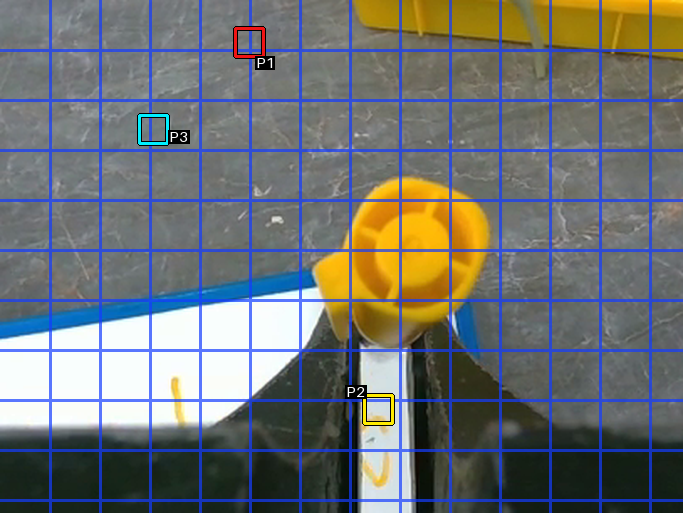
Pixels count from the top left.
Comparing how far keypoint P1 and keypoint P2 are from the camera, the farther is keypoint P1.
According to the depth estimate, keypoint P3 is 460 mm from the camera.
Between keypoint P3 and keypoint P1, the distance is 93 mm.
